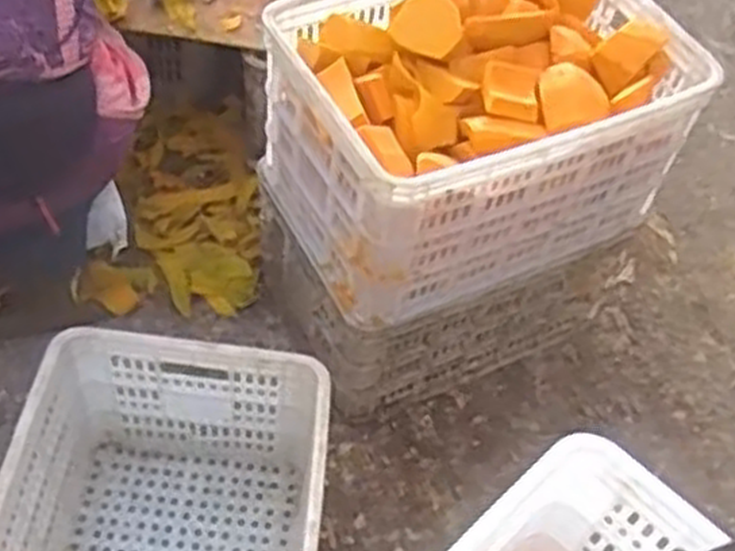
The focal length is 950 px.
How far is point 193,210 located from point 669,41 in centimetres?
95.4

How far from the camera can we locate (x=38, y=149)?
4.039 ft

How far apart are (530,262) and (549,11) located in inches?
14.62

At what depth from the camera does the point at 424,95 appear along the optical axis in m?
1.29

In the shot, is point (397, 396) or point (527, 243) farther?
point (397, 396)

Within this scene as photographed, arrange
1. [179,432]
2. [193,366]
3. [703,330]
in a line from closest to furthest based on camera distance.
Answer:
[193,366], [179,432], [703,330]

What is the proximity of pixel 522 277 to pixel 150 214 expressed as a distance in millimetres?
788

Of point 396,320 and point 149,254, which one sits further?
point 149,254

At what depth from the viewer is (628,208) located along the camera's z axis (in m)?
1.46

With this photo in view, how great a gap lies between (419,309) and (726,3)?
168.4 cm

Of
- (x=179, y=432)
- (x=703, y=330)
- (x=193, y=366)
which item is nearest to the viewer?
(x=193, y=366)

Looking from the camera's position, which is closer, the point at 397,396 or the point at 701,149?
the point at 397,396

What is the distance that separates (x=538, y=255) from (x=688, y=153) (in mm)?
905

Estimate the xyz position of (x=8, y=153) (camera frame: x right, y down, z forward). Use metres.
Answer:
(-0.468, -0.160, 1.228)

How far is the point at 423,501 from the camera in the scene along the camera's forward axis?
58.99 inches

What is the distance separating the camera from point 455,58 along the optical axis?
52.49 inches

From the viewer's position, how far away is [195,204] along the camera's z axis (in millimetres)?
1880

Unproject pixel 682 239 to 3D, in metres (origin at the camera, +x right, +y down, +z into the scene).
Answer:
(0.651, -0.074, 1.960)

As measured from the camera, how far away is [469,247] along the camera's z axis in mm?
1300

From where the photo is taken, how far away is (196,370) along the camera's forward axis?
1.31 m

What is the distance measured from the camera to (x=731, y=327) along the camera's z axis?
178.4 cm

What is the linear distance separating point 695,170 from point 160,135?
1.18 meters

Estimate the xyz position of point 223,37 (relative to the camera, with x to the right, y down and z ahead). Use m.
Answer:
(-0.278, -0.460, 1.822)
